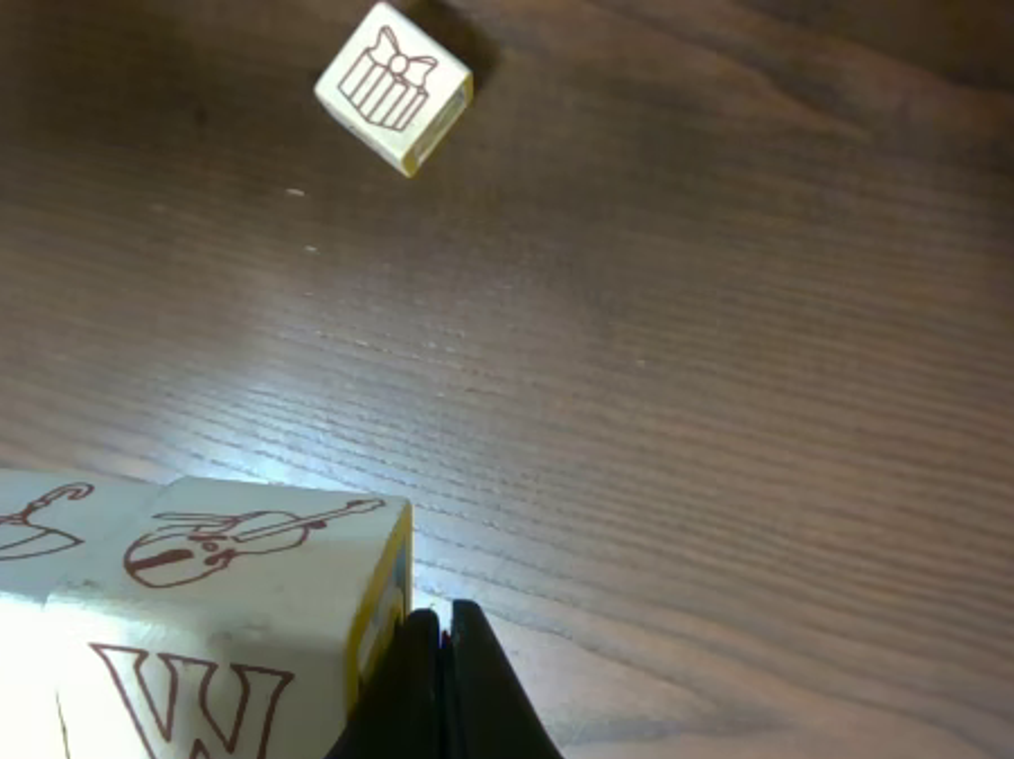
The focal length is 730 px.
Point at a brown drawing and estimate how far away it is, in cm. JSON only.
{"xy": [379, 86], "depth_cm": 19.0}
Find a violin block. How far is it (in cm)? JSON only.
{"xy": [230, 615], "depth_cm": 7.7}
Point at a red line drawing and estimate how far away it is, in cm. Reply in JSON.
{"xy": [165, 564], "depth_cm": 8.5}
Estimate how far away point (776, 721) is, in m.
0.234
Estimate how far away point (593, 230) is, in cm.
21.9
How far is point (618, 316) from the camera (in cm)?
22.2
